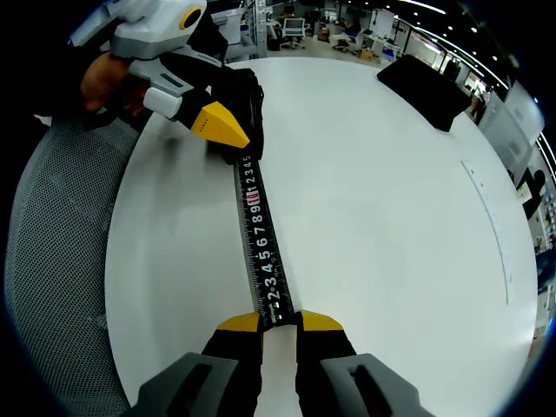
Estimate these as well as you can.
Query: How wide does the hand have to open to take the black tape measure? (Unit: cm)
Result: 2.2 cm
